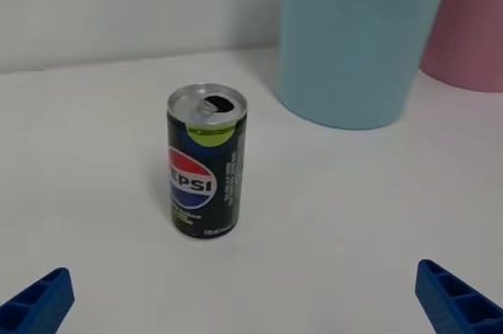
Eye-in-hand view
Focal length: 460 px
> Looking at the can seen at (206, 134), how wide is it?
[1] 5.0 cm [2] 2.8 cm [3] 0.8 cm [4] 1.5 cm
1
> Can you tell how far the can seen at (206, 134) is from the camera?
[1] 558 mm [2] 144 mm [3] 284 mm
3
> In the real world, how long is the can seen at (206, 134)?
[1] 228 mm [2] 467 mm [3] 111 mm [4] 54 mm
3
